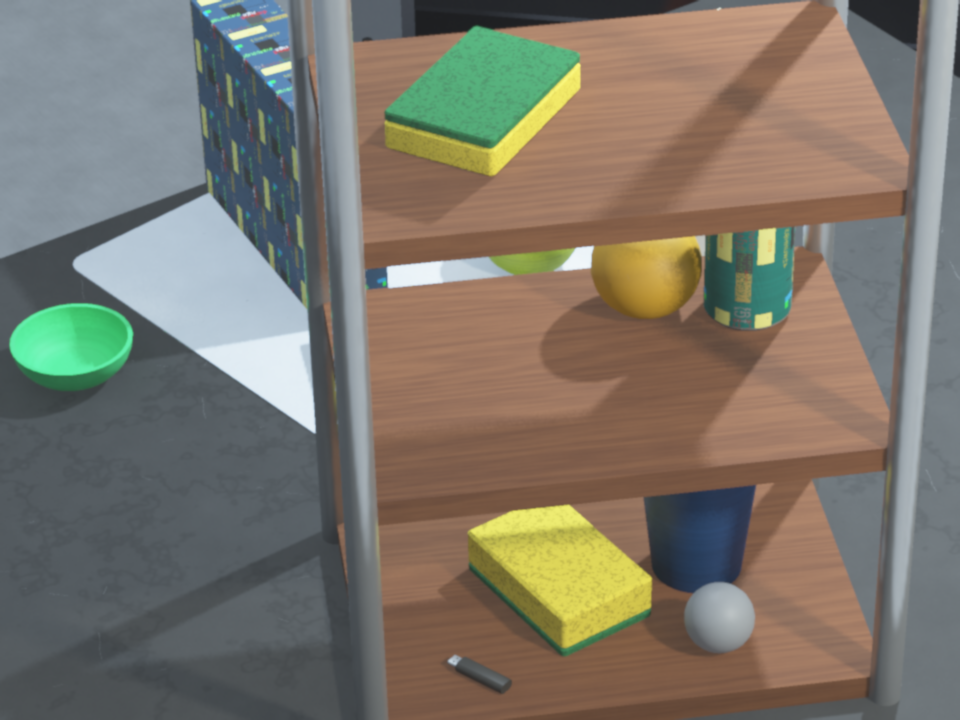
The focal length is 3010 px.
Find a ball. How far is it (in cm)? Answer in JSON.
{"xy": [719, 617], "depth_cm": 180.3}
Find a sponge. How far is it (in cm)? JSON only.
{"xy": [482, 100], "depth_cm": 164.1}
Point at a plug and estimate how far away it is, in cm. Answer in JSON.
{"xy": [481, 674], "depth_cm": 180.9}
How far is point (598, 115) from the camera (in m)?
1.672
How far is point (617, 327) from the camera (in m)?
1.808
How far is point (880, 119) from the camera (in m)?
1.663
